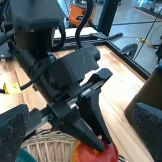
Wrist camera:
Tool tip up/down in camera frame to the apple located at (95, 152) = down
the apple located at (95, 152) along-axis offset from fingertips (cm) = 5.8
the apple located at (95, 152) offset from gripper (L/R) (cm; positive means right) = 2.5
